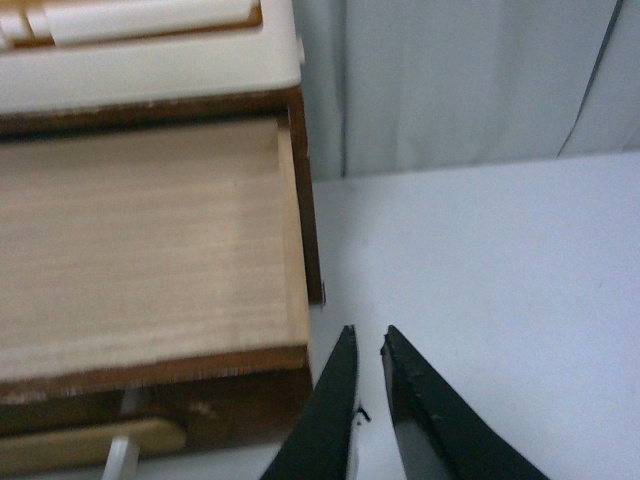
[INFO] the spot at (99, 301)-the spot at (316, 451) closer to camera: spot at (316, 451)
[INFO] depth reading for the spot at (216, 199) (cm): 29
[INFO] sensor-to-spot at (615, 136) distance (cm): 59
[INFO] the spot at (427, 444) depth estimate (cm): 7
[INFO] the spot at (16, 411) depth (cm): 14
